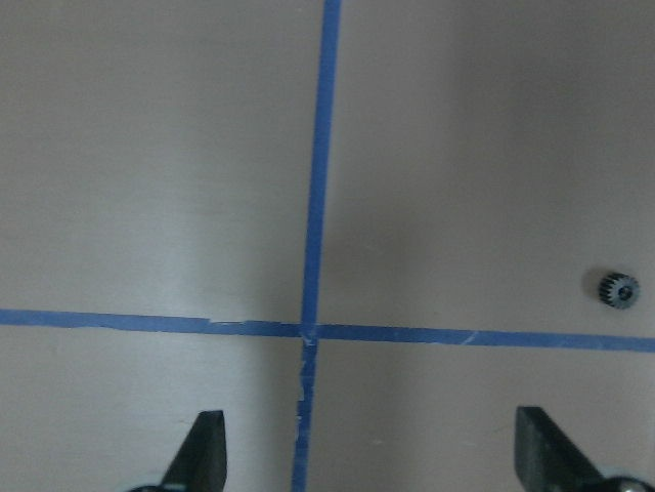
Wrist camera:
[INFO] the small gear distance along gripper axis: 14.5 centimeters
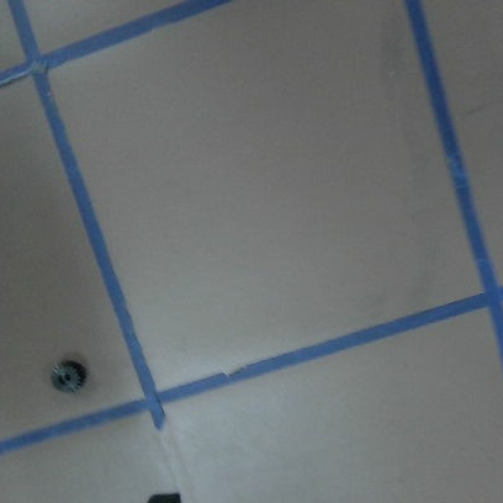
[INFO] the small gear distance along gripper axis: 24.2 centimeters
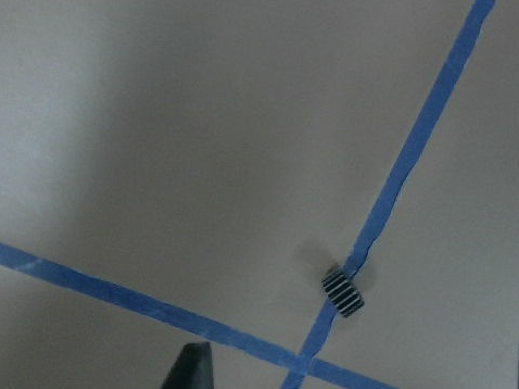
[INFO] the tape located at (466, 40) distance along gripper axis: 9.4 centimeters
